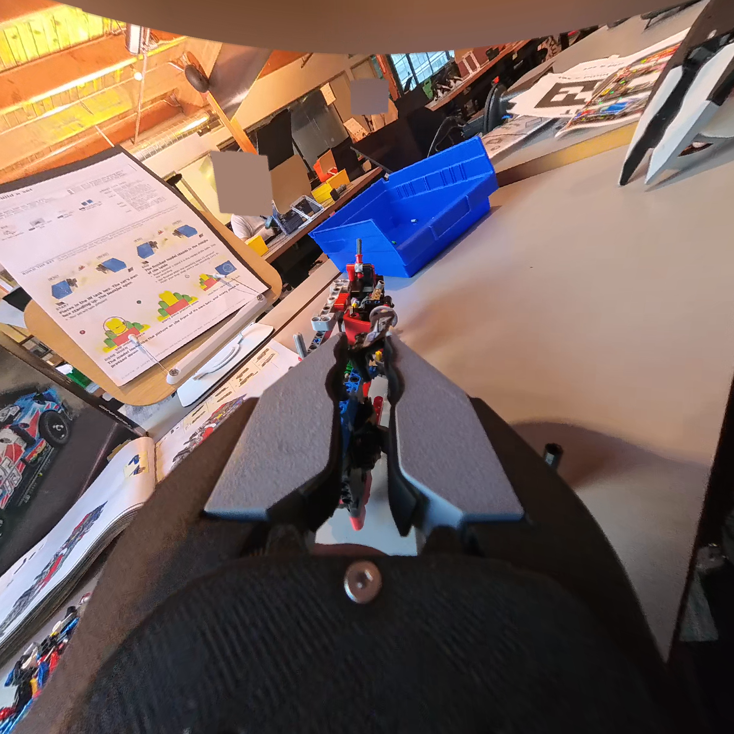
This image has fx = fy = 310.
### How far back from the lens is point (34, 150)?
443.4 centimetres.

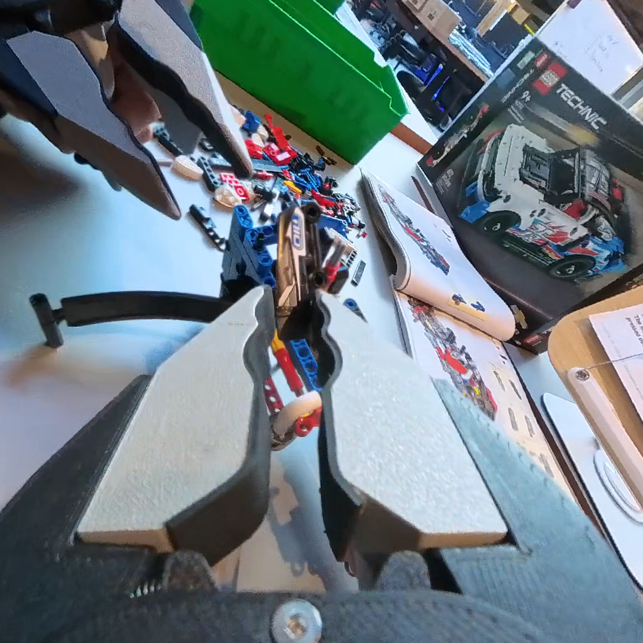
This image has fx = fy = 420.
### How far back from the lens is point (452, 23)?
299.0 centimetres.

